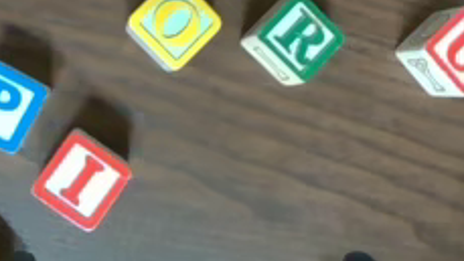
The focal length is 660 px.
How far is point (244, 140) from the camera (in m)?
0.306
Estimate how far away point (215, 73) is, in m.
0.306
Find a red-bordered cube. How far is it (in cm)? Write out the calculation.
Position in the image: (84, 179)
Edge pixels: (59, 214), (106, 148)
Size in pixels = sqrt((106 - 59)^2 + (214 - 148)^2) = 81 px
Actual size: about 3.2 cm
Distance = focal length * actual size / size in pixels = 660 * 3.2 / 81 = 26.1 cm
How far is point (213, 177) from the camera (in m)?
0.304
